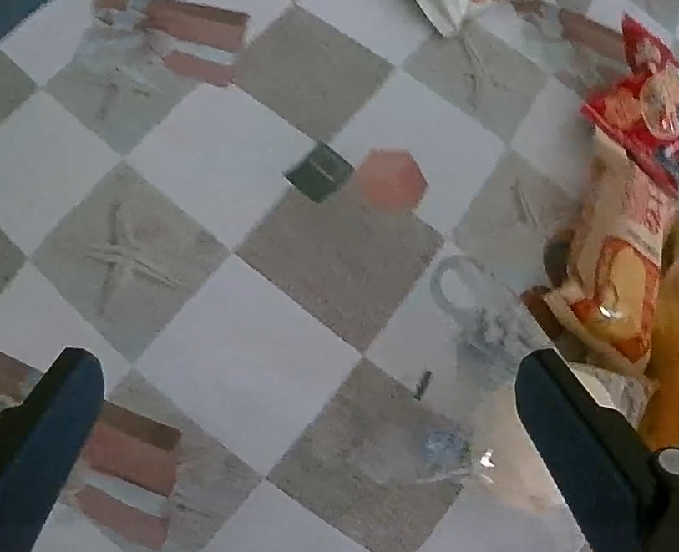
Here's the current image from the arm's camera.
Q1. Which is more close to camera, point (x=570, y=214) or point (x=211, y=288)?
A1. point (x=211, y=288)

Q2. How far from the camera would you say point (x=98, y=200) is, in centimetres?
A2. 20.0cm

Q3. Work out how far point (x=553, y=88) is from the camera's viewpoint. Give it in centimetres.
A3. 24.8cm

